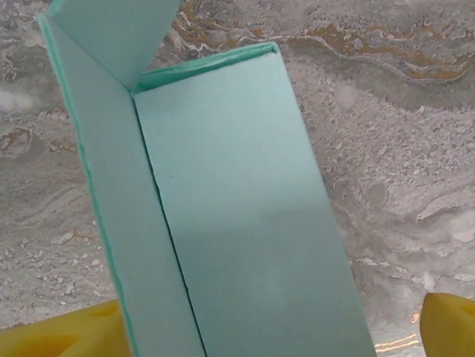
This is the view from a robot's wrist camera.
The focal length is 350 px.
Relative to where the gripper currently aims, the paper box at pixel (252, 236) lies 9 mm left and 23 mm up.
